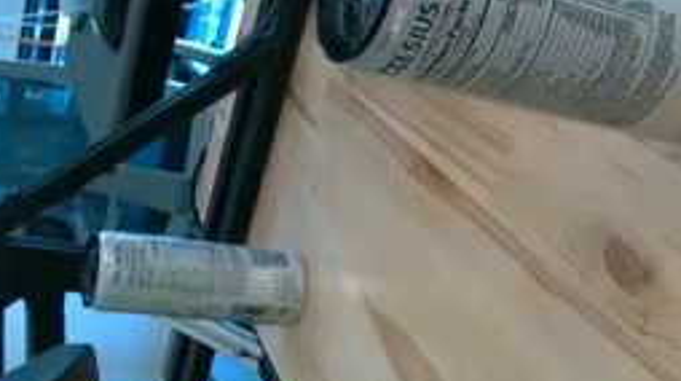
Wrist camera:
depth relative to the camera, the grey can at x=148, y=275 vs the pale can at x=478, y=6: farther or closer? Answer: farther
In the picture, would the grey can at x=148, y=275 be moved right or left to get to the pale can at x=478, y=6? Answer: right
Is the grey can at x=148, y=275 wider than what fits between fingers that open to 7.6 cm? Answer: no
